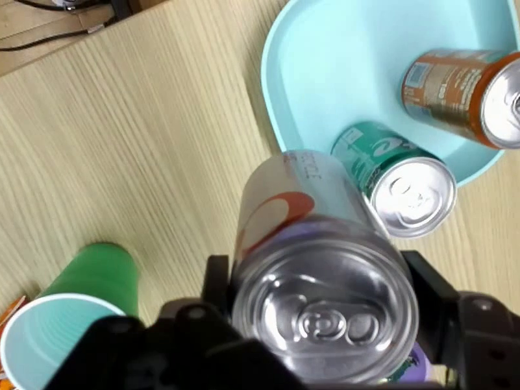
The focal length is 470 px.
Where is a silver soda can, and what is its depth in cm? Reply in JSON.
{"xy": [326, 302], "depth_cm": 13.9}
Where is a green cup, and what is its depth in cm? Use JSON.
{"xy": [89, 294], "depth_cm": 29.5}
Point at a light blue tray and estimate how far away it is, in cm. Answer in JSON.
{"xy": [343, 46], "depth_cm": 36.0}
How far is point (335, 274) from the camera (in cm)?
13.7
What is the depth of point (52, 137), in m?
0.371
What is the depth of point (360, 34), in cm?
35.7
